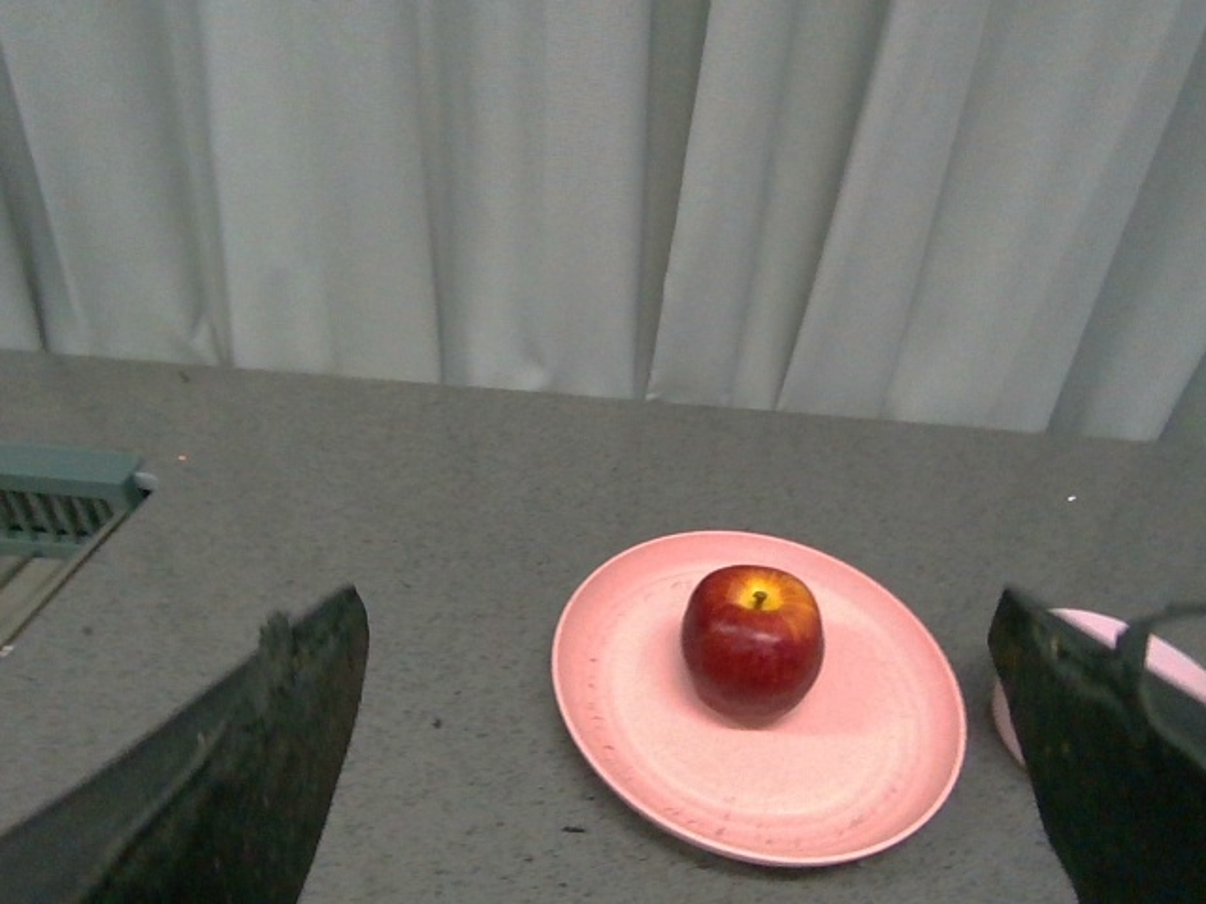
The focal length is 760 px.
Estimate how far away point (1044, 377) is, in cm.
69.9
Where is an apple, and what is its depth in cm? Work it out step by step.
Position in the image: (752, 643)
Edge pixels: (751, 565), (751, 724)
Span in the image = 724 - 565 = 159 px
Actual span ≈ 8.3 cm
Distance from the camera = focal length × actual span / span in the image = 760 × 8.3 / 159 = 39.7 cm
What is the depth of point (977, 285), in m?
0.66
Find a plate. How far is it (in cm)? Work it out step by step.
Position in the image: (641, 726)
Edge pixels: (564, 609), (952, 788)
Span in the image = √((952 - 564)² + (788 - 609)²) = 427 px
Actual span ≈ 22.4 cm
Distance from the camera = focal length × actual span / span in the image = 760 × 22.4 / 427 = 39.9 cm
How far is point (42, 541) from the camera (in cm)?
62.0
